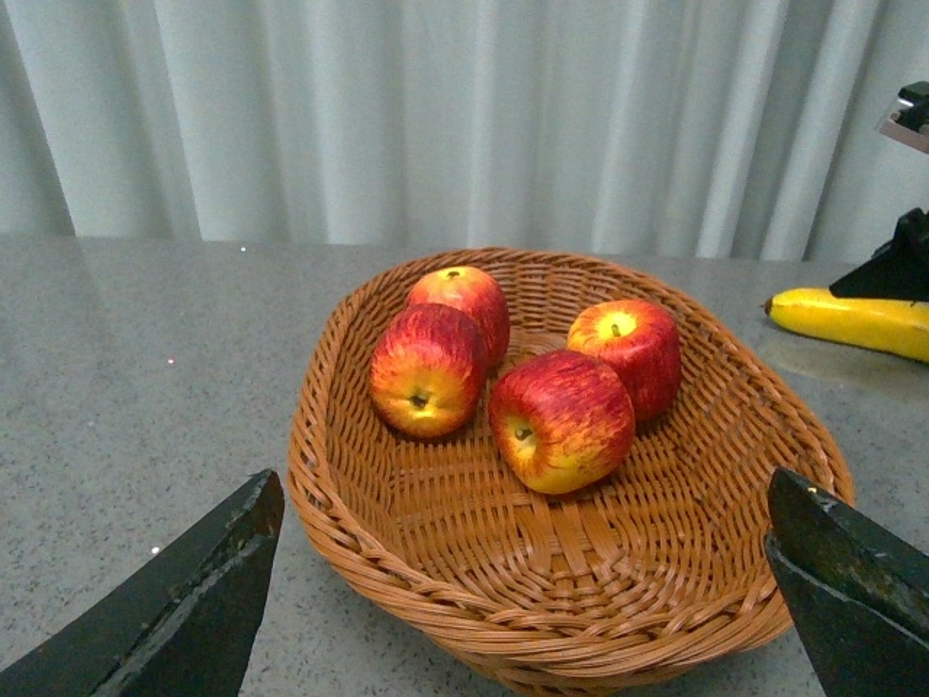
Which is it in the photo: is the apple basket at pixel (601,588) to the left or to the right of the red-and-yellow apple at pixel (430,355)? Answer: right
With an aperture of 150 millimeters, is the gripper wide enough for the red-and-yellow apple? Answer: Yes
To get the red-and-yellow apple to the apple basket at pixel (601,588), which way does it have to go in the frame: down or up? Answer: down
